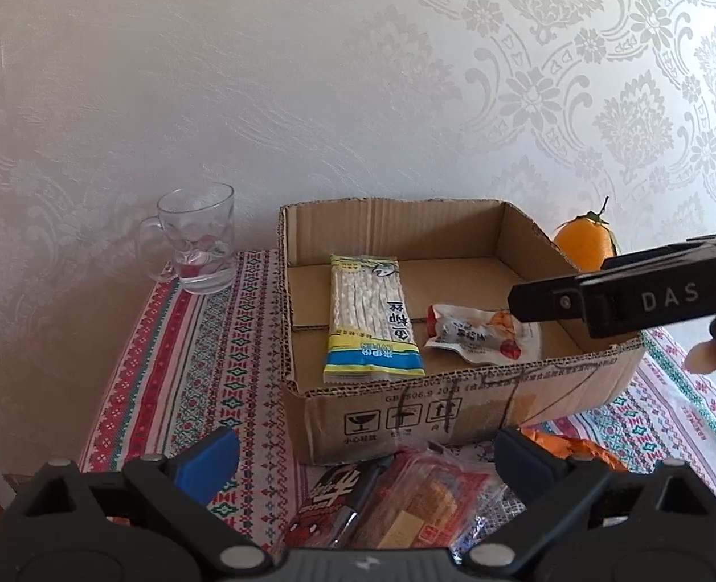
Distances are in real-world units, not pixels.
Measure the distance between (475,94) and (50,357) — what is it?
674 millimetres

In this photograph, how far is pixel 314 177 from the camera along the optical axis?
0.454m

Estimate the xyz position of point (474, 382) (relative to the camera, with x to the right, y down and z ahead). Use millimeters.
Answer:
(65, 51, 229)

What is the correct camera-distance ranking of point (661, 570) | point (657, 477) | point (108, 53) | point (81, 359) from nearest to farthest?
point (661, 570) < point (657, 477) < point (108, 53) < point (81, 359)

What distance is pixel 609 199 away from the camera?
51.1 cm

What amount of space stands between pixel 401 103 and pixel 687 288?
1.248 ft

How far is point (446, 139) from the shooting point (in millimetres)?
448

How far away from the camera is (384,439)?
0.244 m

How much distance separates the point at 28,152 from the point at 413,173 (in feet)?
1.504

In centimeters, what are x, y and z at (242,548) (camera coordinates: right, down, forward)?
(-1.9, 4.2, 5.9)

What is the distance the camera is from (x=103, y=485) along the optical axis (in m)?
0.077

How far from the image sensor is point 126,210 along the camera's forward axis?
0.434 m

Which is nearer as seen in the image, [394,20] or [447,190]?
[394,20]

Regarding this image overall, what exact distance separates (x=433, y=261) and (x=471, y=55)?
0.237 metres

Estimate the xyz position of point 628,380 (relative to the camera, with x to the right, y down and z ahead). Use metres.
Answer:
(0.205, 0.063, 0.269)

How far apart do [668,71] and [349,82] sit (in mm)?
443

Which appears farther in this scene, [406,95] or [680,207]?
[680,207]

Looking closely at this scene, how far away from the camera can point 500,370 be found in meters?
0.229

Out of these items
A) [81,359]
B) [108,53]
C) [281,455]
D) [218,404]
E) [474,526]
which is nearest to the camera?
[474,526]

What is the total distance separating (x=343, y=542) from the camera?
17.7cm

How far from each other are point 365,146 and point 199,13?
0.232m

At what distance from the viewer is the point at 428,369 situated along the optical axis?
30.4 centimetres

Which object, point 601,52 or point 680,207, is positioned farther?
point 680,207
